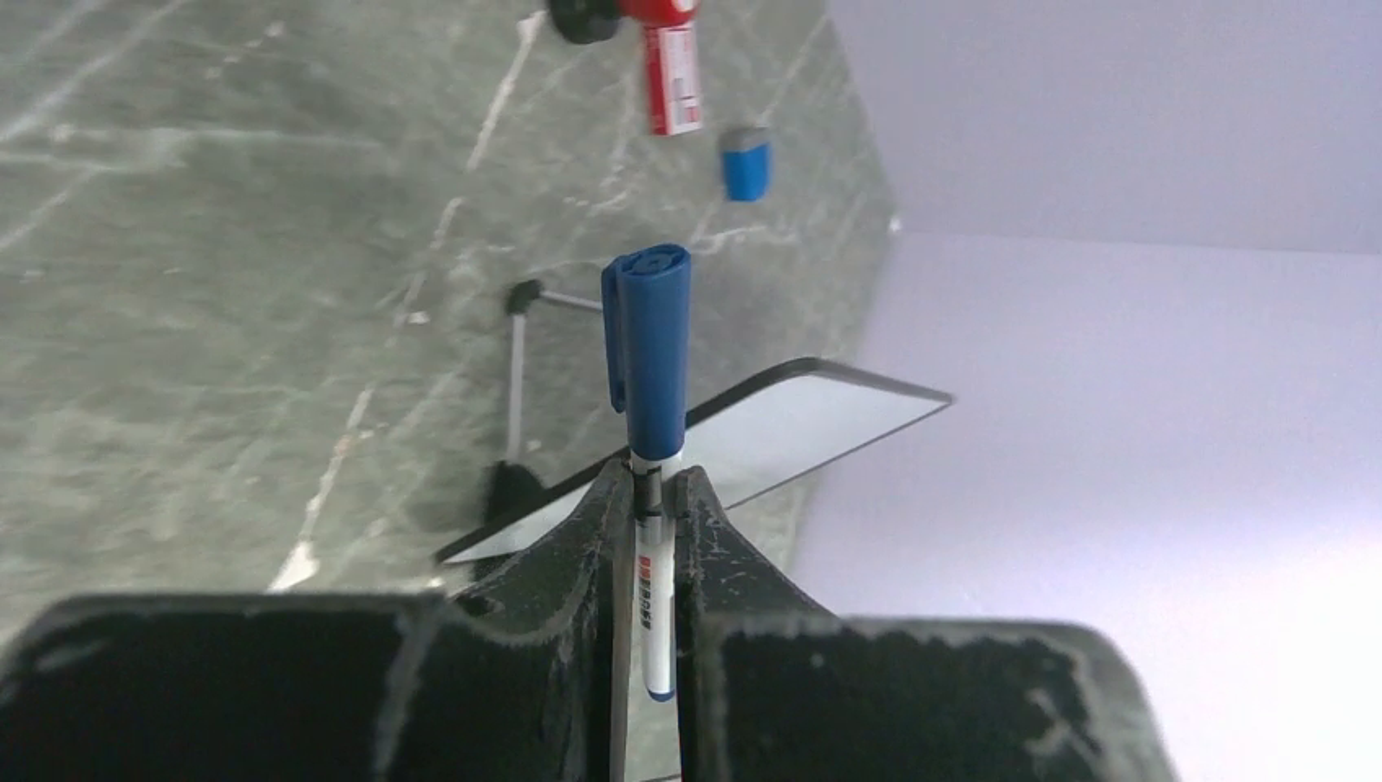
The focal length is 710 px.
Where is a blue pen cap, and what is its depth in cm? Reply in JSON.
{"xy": [646, 281], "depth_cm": 10.9}
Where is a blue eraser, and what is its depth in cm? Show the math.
Location: (745, 153)
Endpoints: (745, 127), (745, 201)
Size in pixels = 201 - 127 = 74 px
Physical size ≈ 5.4 cm
Distance from the camera = focal length · physical size / size in pixels = 710 · 5.4 / 74 = 51.8 cm
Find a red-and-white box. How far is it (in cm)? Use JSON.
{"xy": [668, 41], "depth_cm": 43.8}
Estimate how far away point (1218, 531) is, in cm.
69.7
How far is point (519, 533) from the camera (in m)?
0.331
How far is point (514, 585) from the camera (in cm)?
8.3
